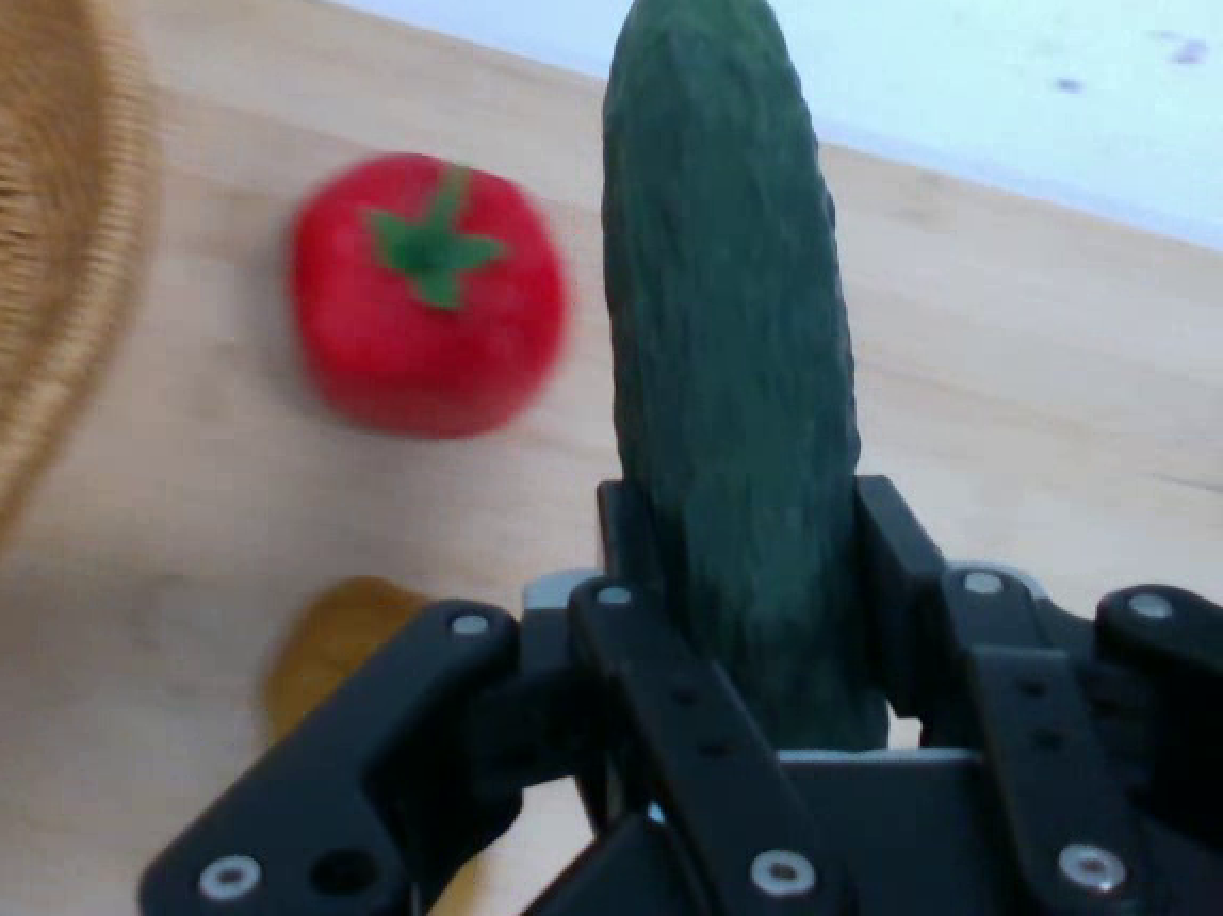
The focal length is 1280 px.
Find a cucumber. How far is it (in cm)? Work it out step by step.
Pixel: (731, 320)
Opposite edges: (615, 357), (848, 337)
Size in pixels = sqrt((848 - 615)^2 + (357 - 337)^2) = 234 px
Actual size ≈ 3.4 cm
Depth = focal length * actual size / size in pixels = 1280 * 3.4 / 234 = 18.6 cm
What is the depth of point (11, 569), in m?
0.356
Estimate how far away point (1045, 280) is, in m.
0.405
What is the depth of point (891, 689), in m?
0.164
